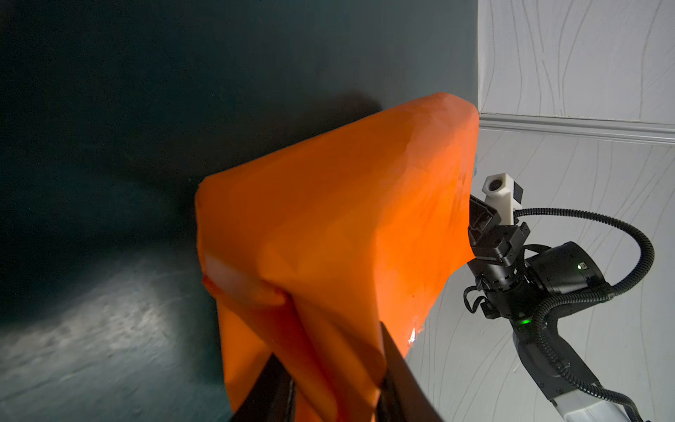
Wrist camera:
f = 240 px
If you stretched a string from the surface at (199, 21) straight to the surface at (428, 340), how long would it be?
It comes to 0.758 metres.
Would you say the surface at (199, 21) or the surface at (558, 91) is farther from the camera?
The surface at (558, 91) is deeper.
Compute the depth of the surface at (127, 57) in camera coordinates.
I'd say 0.073 metres.
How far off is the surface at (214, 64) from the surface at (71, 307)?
Around 0.093 metres.
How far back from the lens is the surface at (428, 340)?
Estimated at 0.646 metres.
